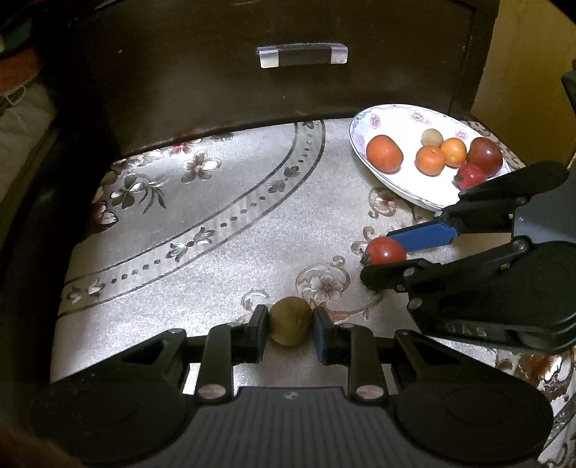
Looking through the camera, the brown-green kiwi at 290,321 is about 13.5 cm away.
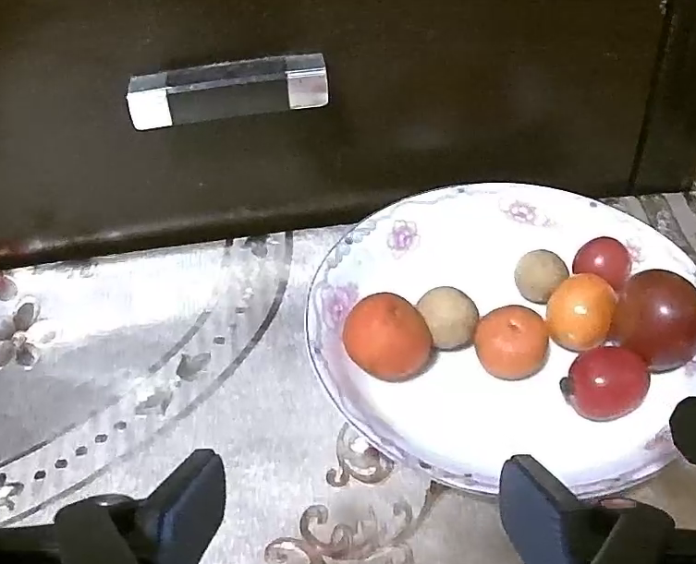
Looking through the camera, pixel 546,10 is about 30.4 cm away.
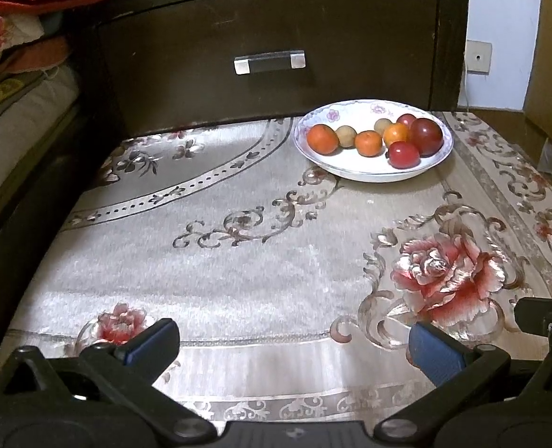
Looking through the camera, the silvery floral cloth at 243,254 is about 30.5 cm away.
